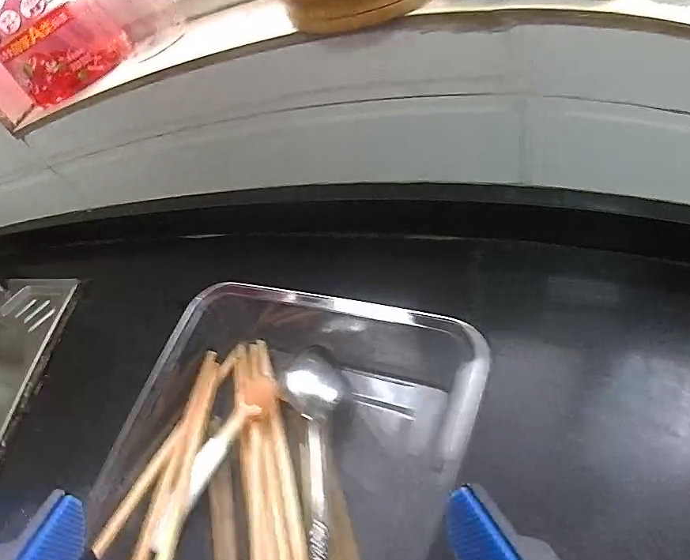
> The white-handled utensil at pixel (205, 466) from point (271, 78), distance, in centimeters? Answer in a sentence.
From the white-handled utensil at pixel (205, 466) to point (271, 78) it is 25.8 centimeters.
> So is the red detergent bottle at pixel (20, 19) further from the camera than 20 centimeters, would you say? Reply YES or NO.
YES
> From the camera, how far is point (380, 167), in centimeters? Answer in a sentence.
Seen from the camera, point (380, 167) lies at a depth of 34.9 centimeters.
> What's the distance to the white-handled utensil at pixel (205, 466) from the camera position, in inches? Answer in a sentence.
The camera sees the white-handled utensil at pixel (205, 466) at a depth of 11.1 inches.
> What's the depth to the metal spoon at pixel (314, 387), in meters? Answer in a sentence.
The metal spoon at pixel (314, 387) is at a depth of 0.292 meters.
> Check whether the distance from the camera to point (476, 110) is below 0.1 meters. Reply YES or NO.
NO
